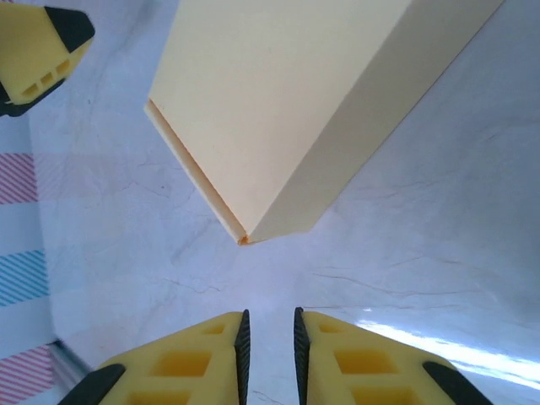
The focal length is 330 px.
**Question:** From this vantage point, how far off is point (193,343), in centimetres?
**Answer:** 7

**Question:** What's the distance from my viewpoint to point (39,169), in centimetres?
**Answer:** 52

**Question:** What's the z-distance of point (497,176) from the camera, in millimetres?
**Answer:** 108

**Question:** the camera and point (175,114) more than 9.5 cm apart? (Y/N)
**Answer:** Y.

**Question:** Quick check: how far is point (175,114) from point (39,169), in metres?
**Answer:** 0.49

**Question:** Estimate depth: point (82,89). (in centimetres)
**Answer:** 36

